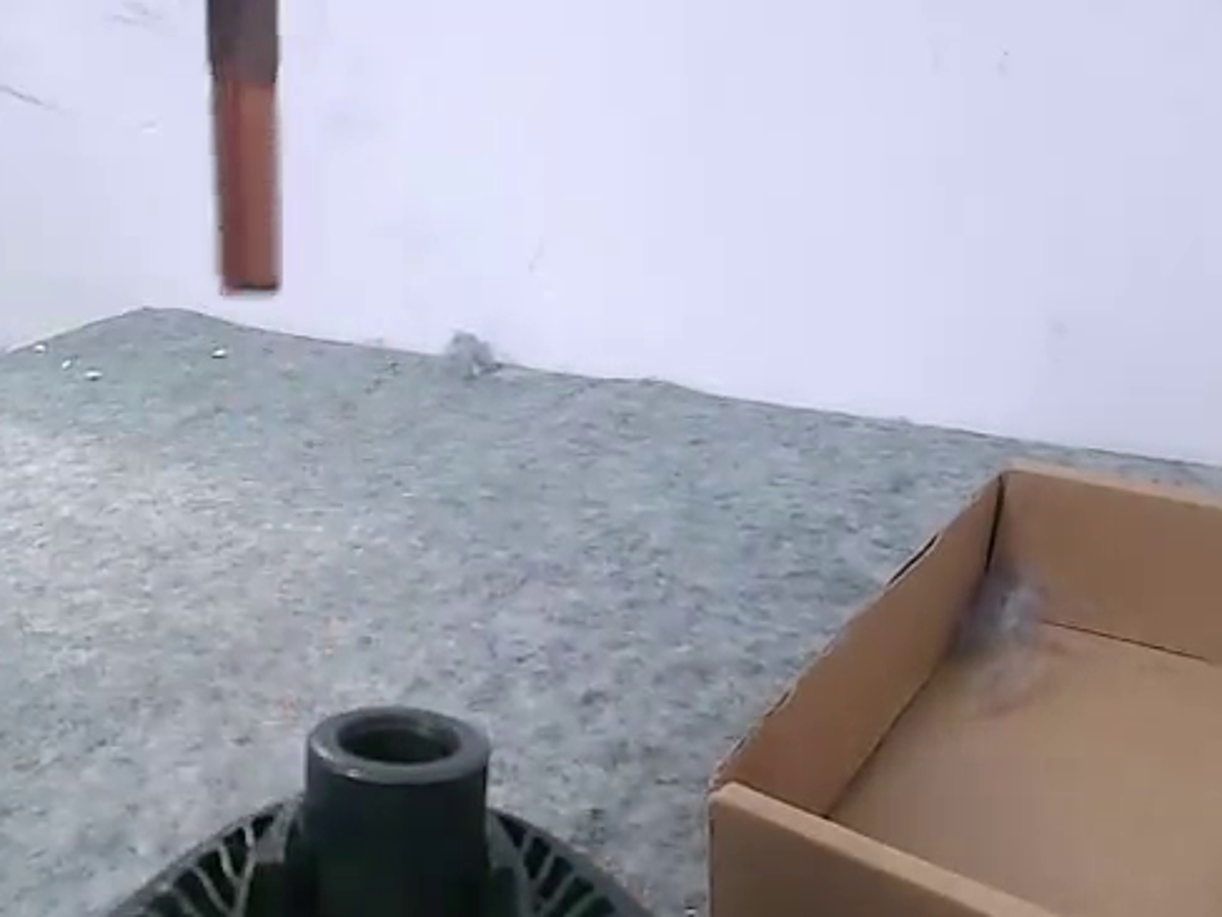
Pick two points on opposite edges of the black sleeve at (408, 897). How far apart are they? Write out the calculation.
True span ≈ 2.0 cm
Endpoints: (289, 899), (484, 897)
Span in the image = √((484 - 289)² + (899 - 897)²) = 195 px
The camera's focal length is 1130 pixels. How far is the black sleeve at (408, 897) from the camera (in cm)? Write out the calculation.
Depth = focal length · true span / span in the image = 1130 · 2.0 / 195 = 11.6 cm
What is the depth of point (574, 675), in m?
0.30
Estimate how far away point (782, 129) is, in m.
0.42
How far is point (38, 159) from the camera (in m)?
0.70
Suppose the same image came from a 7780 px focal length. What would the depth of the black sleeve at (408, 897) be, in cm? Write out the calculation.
Depth = focal length · true span / span in the image = 7780 · 2.0 / 195 = 79.8 cm
